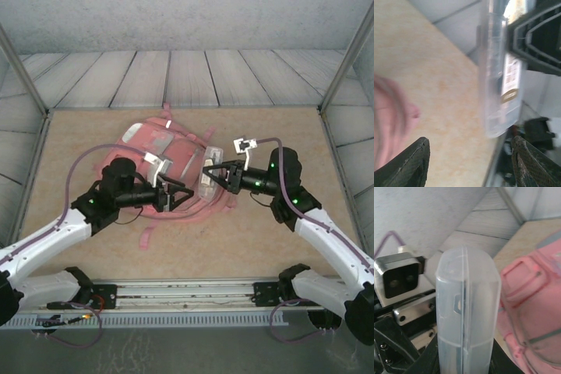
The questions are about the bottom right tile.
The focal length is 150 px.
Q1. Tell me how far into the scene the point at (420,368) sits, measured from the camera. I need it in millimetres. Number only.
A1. 62

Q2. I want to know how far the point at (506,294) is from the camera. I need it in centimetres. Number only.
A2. 40.4

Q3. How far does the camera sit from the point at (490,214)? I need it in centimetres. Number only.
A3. 78.3

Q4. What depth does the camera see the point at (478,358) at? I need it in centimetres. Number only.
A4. 7.3

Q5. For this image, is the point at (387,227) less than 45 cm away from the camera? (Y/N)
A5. N

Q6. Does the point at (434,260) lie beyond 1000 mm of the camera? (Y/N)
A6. N

